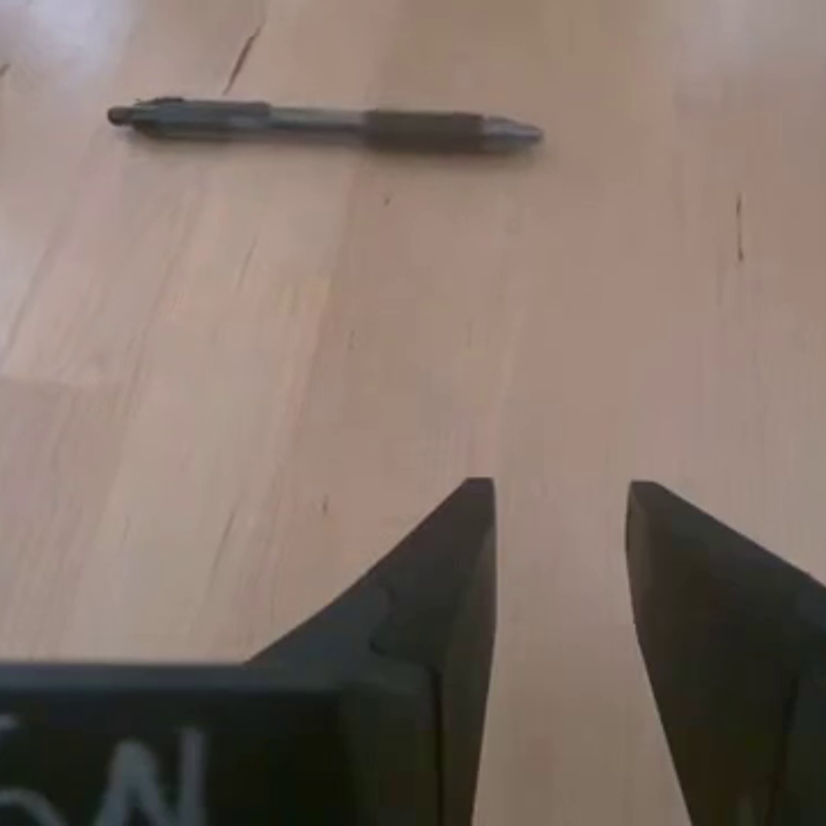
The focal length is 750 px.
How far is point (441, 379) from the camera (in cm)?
20.0
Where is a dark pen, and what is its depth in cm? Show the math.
Location: (180, 118)
Edges: (108, 114), (539, 136)
Apparent span = sqrt((539 - 108)^2 + (136 - 114)^2) = 432 px
True span: about 14.1 cm
Distance from the camera = focal length * true span / apparent span = 750 * 14.1 / 432 = 24.5 cm
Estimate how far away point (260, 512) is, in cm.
19.1
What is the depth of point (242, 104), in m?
0.238
